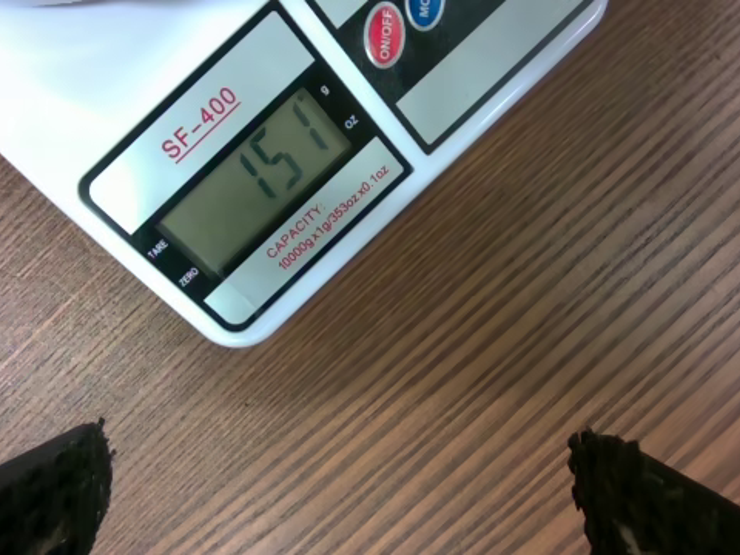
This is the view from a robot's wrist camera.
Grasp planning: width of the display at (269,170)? 1.9 cm.
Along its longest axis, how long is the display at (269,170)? 5.0 cm.
